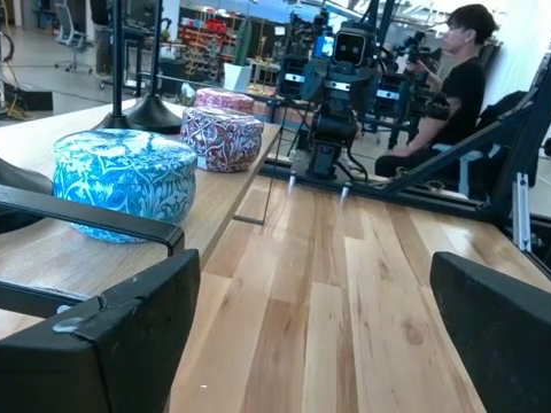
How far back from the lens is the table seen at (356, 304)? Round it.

approximately 0.42 meters

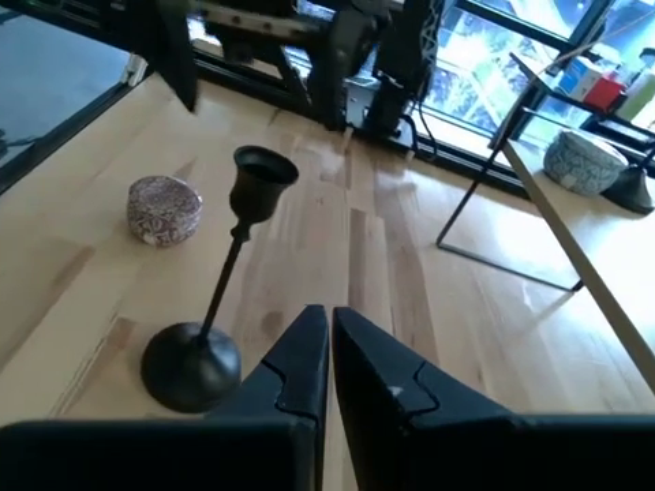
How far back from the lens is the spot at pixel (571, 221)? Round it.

approximately 0.37 meters

